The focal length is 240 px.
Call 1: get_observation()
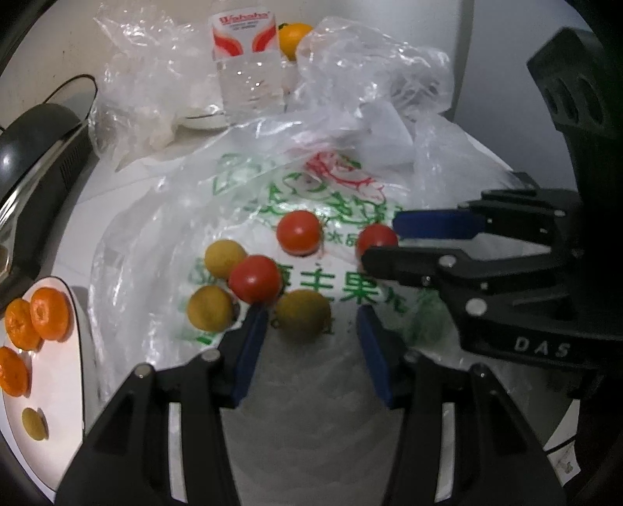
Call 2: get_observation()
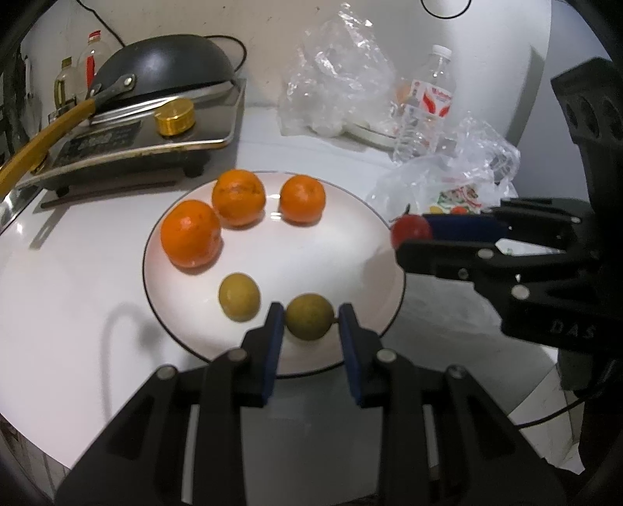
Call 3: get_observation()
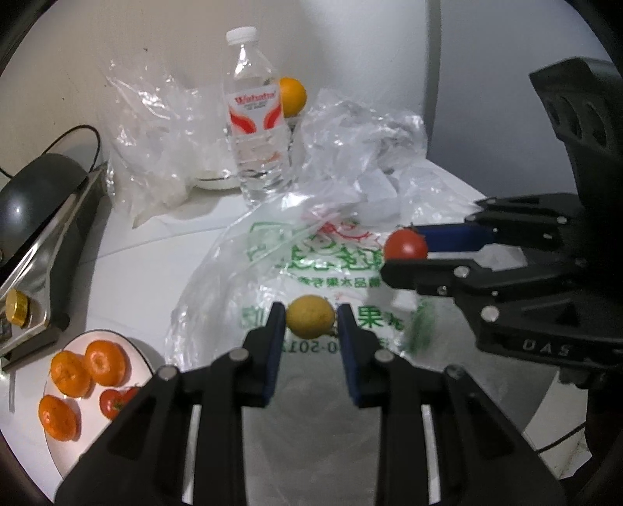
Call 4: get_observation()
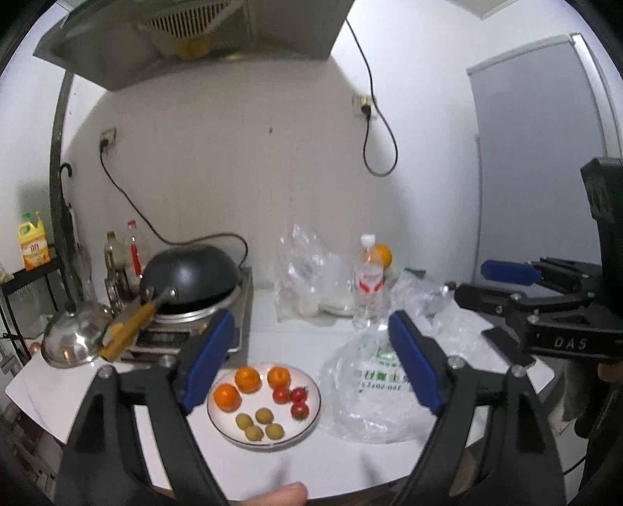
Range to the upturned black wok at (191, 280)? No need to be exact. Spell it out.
fifty-one centimetres

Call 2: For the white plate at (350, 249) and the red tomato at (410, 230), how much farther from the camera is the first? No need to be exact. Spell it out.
seven centimetres

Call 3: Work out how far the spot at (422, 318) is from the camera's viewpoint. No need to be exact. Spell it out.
eighteen centimetres

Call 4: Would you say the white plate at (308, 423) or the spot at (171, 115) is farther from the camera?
the spot at (171, 115)

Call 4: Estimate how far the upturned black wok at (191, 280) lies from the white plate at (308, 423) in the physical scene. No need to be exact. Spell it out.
forty centimetres

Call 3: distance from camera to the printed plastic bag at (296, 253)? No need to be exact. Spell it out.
twenty-three centimetres

